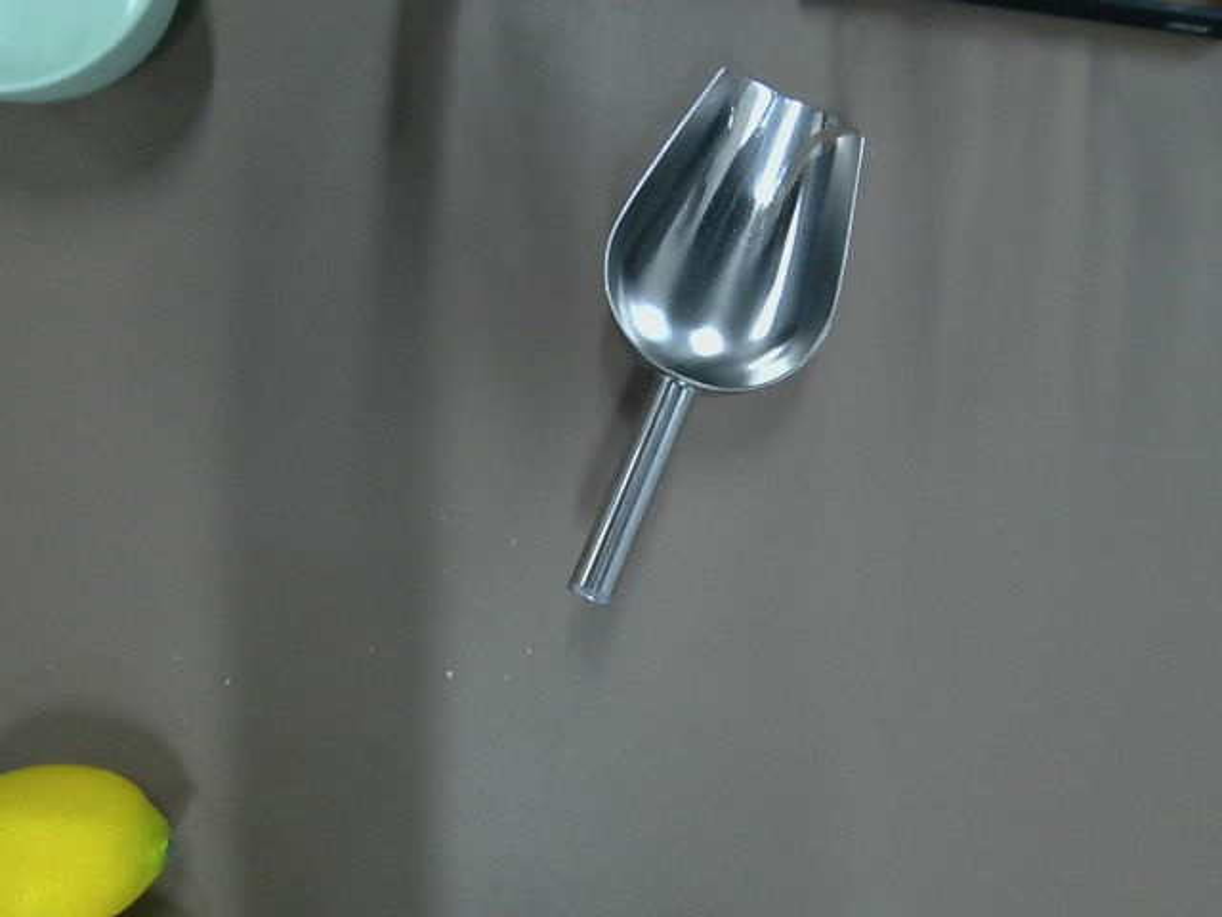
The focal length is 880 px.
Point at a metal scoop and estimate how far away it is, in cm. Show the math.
Location: (736, 266)
Endpoints: (571, 577), (807, 105)
Size in pixels = sqrt((807 - 571)**2 + (577 - 105)**2) = 528 px
True size ~ 22.4 cm
Depth = focal length * true size / size in pixels = 880 * 22.4 / 528 = 37.3 cm
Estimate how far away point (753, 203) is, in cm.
37.4
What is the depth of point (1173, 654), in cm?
41.1
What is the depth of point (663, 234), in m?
0.37
